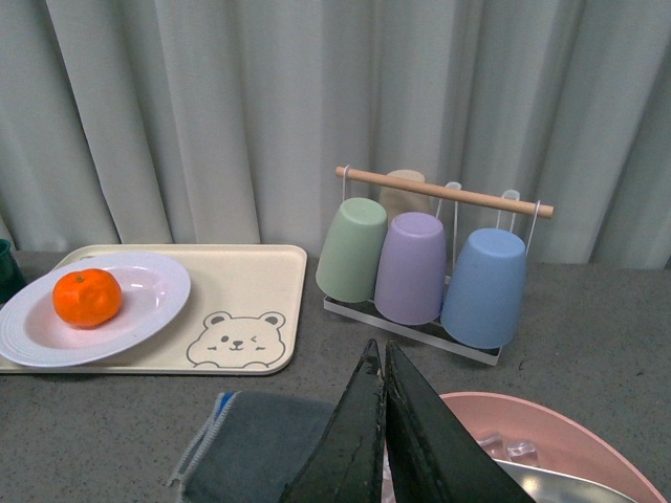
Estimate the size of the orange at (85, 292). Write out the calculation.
Physical span ≈ 7.3 cm
Edges: (81, 270), (93, 326)
Apparent span = √((93 - 81)² + (326 - 270)²) = 57 px
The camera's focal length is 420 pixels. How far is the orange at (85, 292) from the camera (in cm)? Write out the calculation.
Distance from the camera = focal length × physical span / apparent span = 420 × 7.3 / 57 = 53.8 cm
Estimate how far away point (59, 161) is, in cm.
60.6
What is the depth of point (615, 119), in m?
0.557
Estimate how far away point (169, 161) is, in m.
0.627
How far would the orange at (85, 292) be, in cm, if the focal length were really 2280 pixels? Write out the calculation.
Distance from the camera = focal length × physical span / apparent span = 2280 × 7.3 / 57 = 292.0 cm
